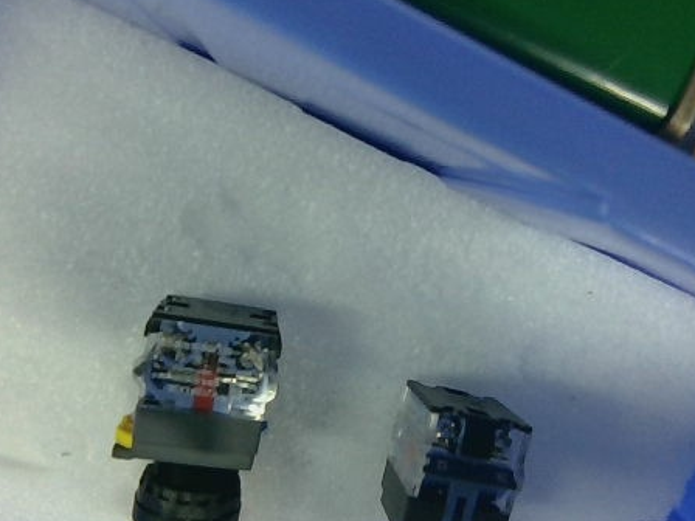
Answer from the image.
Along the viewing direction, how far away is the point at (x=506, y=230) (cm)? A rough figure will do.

~22 cm

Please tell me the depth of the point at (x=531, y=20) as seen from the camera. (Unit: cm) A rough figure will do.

~17 cm

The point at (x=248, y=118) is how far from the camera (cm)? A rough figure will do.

~21 cm

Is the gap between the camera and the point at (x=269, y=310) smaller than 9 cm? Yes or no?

No

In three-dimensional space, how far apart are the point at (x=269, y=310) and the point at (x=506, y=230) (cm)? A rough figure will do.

~8 cm

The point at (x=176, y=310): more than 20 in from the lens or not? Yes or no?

No

